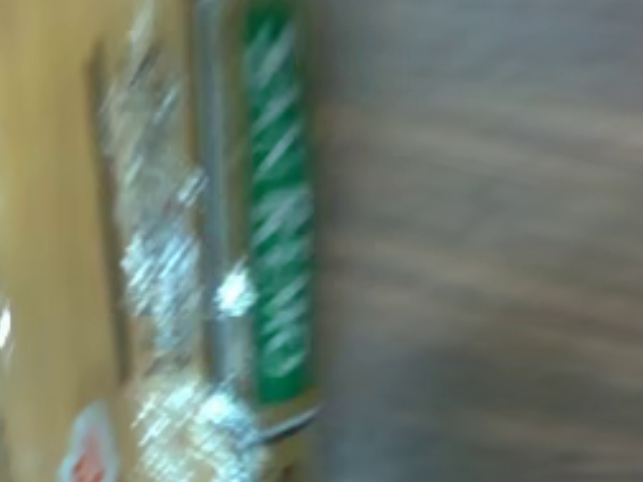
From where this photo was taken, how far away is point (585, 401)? From the viewpoint of this photo, point (585, 401) is 0.189 metres away.
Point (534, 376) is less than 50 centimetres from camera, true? yes
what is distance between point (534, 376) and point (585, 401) The distance from point (534, 376) to point (585, 401) is 0.013 metres.
